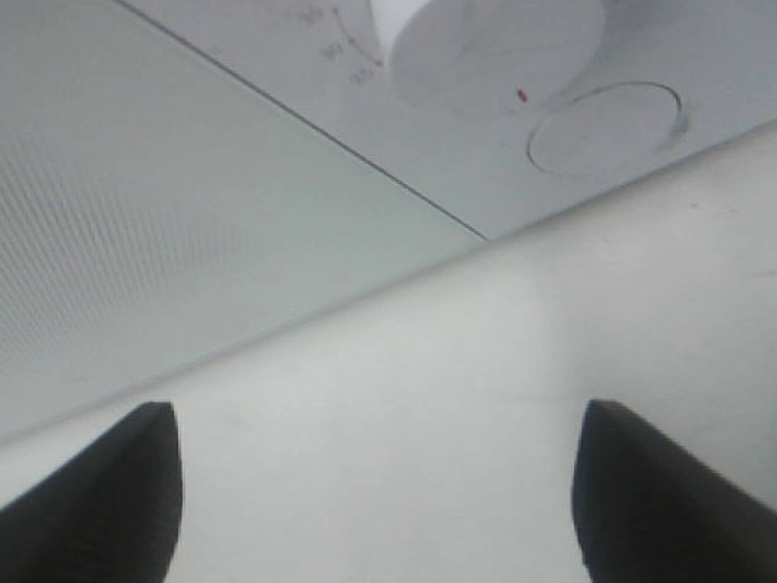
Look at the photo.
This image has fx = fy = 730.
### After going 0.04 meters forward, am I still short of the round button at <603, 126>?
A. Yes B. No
A. Yes

